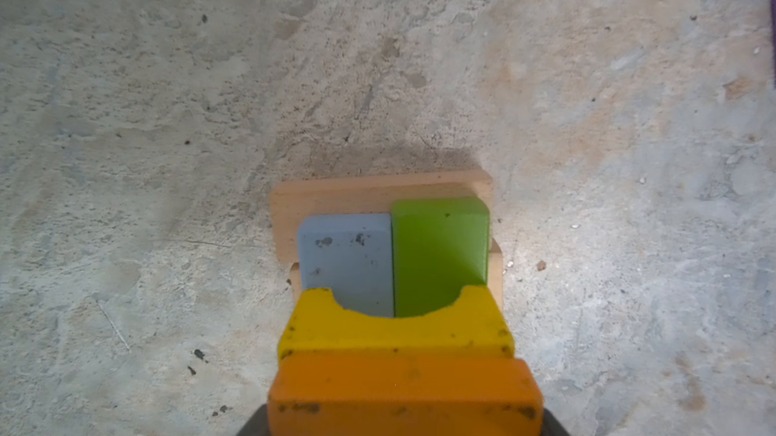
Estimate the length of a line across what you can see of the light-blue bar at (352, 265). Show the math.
Real size ≈ 2.8 cm
Edge pixels: (300, 267), (392, 265)
Size in the image = √((392 - 300)² + (267 - 265)²) = 92 px
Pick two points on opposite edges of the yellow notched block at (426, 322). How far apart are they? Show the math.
Real size ≈ 5.7 cm
Edge pixels: (287, 325), (504, 321)
Size in the image = √((504 - 287)² + (325 - 321)²) = 217 px
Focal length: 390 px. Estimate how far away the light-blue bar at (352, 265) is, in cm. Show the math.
Distance = focal length × real size / size in the image = 390 × 2.8 / 92 = 11.9 cm
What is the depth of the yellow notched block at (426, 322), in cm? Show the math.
Distance = focal length × real size / size in the image = 390 × 5.7 / 217 = 10.2 cm
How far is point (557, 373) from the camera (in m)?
0.166
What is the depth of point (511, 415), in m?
0.081
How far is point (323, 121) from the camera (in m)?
0.138
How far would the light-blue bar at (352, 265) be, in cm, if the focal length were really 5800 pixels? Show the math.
Distance = focal length × real size / size in the image = 5800 × 2.8 / 92 = 176.5 cm
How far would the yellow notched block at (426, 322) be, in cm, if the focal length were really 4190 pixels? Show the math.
Distance = focal length × real size / size in the image = 4190 × 5.7 / 217 = 110.1 cm
